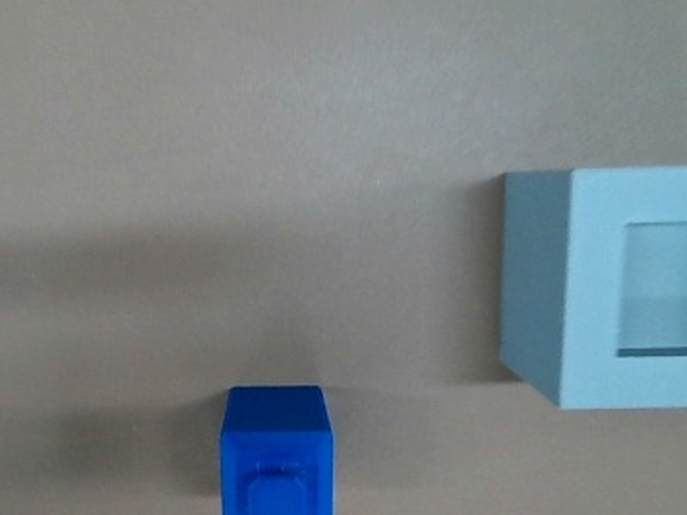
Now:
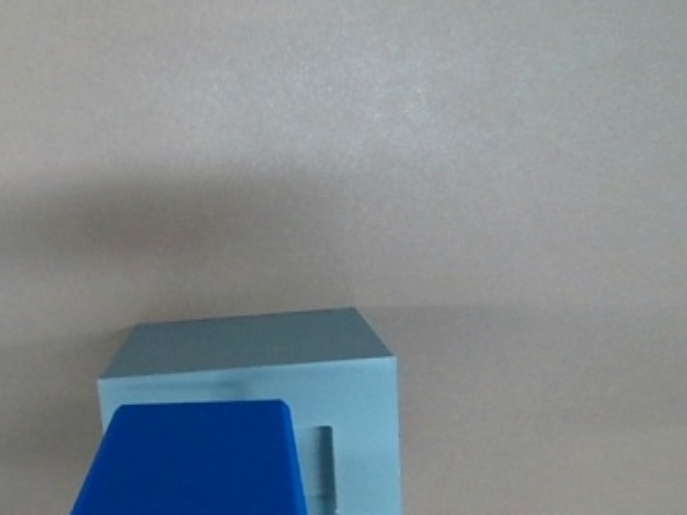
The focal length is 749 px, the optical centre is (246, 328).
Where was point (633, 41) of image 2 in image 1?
out of view
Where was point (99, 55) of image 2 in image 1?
out of view
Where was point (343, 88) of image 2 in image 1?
out of view
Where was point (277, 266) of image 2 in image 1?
[642, 128]
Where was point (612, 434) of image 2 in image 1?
out of view
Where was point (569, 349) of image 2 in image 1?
out of view
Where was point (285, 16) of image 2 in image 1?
out of view
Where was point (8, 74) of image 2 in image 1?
out of view
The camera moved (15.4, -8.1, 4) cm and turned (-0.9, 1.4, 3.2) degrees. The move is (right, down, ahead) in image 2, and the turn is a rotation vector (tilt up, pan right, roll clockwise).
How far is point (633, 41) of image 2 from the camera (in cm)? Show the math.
In image 1: out of view, so can't triangulate
Estimated depth: about 28.3 cm
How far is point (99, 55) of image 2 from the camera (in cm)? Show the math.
In image 1: out of view, so can't triangulate
Estimated depth: about 28.2 cm
